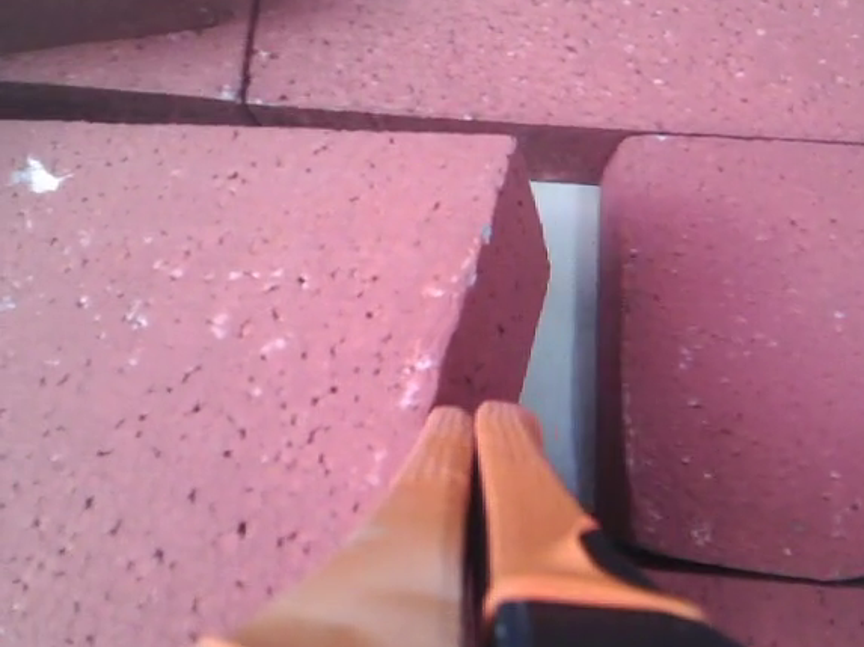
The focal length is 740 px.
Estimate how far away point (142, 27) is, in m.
0.224
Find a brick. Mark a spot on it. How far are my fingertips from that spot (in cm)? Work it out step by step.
Where the fingertips would meet: pixel (476, 461), depth: about 12.0 cm
Brick: pixel (781, 294), depth: about 20.5 cm
Forward = object depth - fingertip depth = 20.5 - 12.0 = 8.5 cm
Right of the fingertips: about 8.3 cm
Down from the fingertips: about -2.3 cm
Straight-line distance = sqrt(forward^2 + right^2 + down^2) = sqrt(8.5^2 + 8.3^2 + (-2.3)^2) = 12.1 cm
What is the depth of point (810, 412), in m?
0.198
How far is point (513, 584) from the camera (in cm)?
7.0
